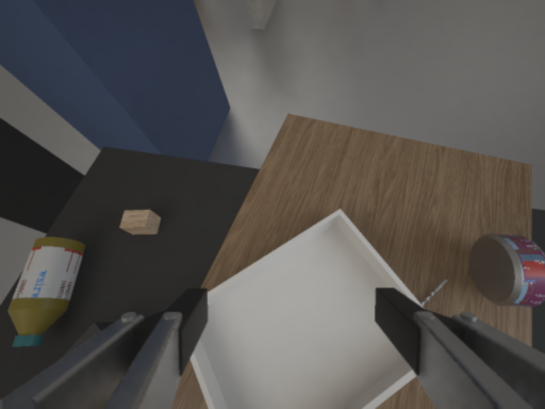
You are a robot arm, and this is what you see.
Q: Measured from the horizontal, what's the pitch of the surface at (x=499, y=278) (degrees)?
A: 90
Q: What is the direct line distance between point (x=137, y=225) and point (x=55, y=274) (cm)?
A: 12.8
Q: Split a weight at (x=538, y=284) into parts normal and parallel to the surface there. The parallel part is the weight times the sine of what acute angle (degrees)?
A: 34
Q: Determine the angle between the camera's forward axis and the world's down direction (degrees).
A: 27
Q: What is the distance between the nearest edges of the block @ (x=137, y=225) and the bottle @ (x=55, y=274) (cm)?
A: 7.0
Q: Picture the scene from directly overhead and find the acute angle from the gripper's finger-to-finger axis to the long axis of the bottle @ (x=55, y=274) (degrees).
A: 87
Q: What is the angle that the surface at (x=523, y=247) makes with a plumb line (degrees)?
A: 68
